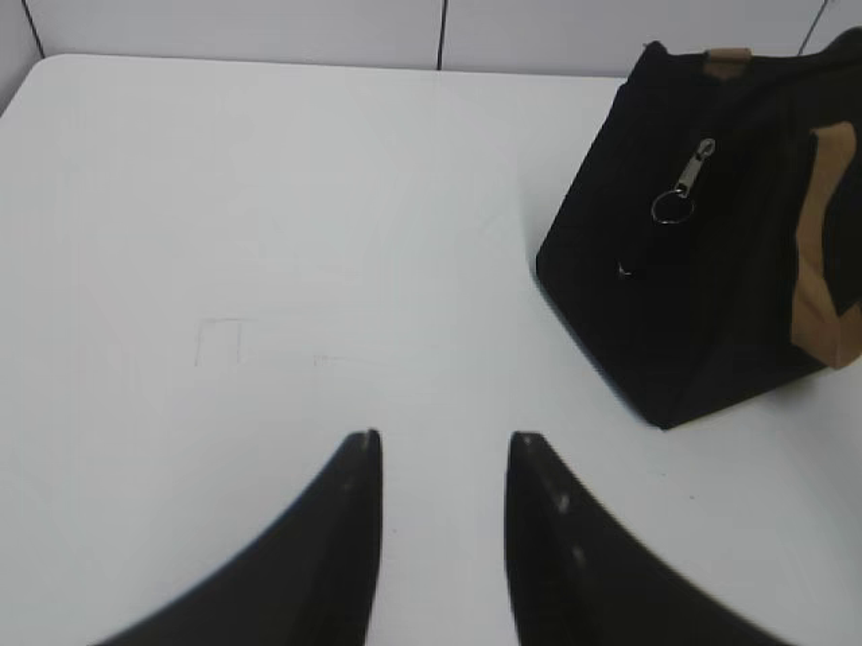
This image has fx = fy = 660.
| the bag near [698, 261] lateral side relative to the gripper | right |
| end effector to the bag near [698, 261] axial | 0.249m |
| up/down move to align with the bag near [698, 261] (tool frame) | down 0.033m |
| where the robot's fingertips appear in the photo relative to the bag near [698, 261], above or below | below |
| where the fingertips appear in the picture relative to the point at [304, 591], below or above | above |
